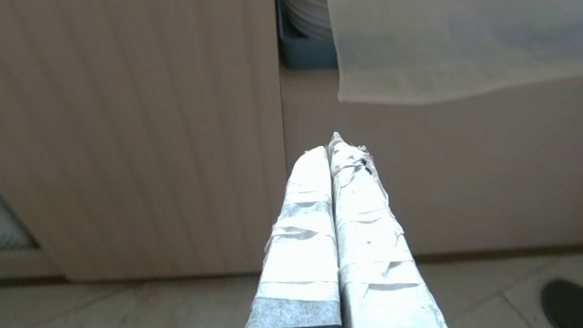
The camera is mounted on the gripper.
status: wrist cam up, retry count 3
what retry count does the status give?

3

In terms of distance to the camera, which is greater: pixel [478, 189] or pixel [166, 24]?

pixel [478, 189]

From the camera's point of view, how much farther is pixel [519, 142] than pixel [15, 47]?

14.8 cm

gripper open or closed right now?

closed

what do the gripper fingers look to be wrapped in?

whitish tape

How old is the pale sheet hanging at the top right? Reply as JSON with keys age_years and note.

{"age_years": null, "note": "can't tell from the photo"}

Camera distance of pixel [120, 112]?

51.6 cm

